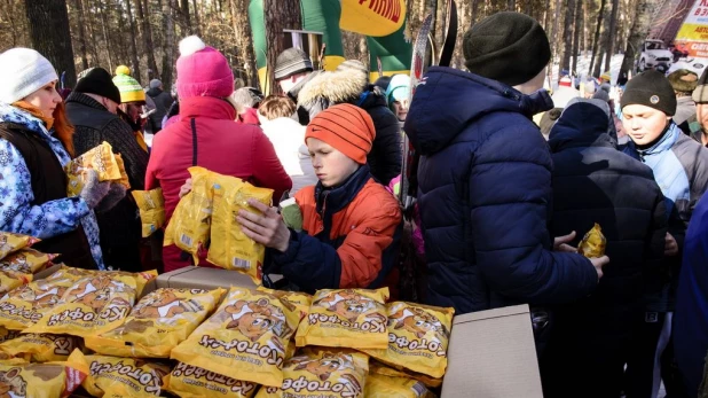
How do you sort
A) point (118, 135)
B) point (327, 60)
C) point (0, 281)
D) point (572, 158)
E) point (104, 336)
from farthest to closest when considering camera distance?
1. point (327, 60)
2. point (118, 135)
3. point (572, 158)
4. point (0, 281)
5. point (104, 336)

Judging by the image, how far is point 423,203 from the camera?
6.34 ft

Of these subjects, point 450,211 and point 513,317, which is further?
point 450,211

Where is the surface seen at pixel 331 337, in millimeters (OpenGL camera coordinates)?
(-60, -373, -1367)

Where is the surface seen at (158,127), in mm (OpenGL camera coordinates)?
(-3728, 1356, -9703)

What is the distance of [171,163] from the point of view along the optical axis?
98.9 inches

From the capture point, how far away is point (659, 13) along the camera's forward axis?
7.69m

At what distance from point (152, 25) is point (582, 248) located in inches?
1322

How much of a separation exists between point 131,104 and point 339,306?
465cm

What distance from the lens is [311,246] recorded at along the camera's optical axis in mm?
1786

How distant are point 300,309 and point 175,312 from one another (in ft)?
1.17

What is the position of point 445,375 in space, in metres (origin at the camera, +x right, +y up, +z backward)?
(0.24, -0.47, -1.35)

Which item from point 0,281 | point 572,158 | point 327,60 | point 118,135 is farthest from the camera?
point 327,60

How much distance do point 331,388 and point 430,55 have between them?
2.30 m

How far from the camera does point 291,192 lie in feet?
10.7

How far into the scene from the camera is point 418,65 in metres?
2.73

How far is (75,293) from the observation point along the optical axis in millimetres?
1599

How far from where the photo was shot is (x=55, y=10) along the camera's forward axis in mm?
6391

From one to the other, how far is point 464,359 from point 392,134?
2.61 m

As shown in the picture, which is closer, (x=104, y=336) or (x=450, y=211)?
(x=104, y=336)

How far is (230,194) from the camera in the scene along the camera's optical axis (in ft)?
5.36

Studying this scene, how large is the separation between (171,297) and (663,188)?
2702 mm
